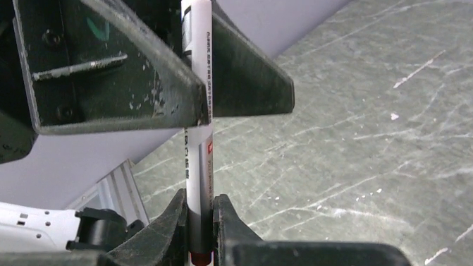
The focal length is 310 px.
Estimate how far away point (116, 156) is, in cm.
71.5
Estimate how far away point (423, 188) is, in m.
0.39
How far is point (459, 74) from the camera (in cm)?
46.6
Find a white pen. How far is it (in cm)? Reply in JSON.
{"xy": [201, 238], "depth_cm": 11.6}
